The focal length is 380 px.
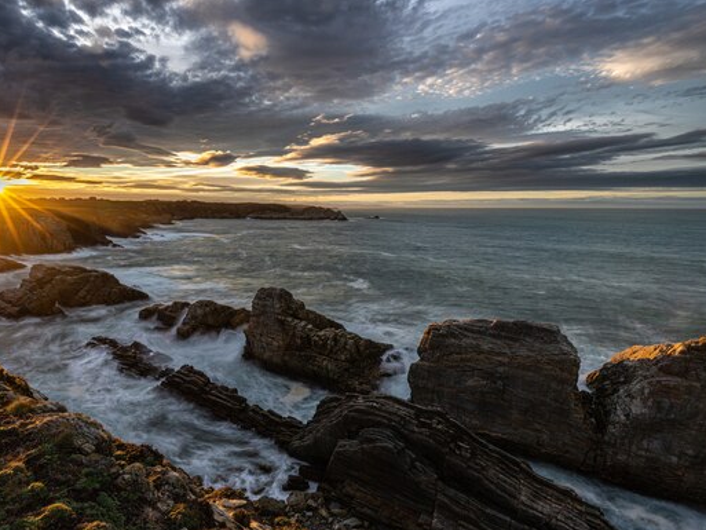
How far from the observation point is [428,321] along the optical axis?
3248cm

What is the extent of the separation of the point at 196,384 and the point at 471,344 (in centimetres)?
1367

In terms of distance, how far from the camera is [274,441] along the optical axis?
51.8 ft

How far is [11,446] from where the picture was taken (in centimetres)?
787

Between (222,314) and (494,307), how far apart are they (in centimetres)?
2579

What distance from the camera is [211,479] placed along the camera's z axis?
1350cm

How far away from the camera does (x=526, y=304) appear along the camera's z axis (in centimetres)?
3909

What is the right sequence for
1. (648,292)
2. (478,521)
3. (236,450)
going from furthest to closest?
(648,292) > (236,450) > (478,521)

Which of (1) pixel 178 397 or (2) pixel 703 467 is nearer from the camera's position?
(2) pixel 703 467

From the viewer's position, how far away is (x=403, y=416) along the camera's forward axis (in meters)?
12.6

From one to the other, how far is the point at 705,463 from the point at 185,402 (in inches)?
830

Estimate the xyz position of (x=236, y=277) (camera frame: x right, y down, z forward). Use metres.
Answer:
(-15.85, 1.68, 50.37)

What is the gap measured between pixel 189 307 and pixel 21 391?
16118mm

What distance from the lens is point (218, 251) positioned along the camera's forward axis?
75445 mm

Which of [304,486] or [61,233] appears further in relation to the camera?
[61,233]

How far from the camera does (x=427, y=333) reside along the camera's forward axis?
18199 millimetres

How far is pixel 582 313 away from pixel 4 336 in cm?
4705

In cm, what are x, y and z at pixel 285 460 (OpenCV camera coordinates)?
(-261, 746, 1452)

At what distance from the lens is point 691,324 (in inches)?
1333

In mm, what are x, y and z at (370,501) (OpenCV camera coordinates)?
(507, 7115, 11574)

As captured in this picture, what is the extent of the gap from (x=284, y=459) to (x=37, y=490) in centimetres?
900

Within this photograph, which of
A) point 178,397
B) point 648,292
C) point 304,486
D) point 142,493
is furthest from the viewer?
point 648,292
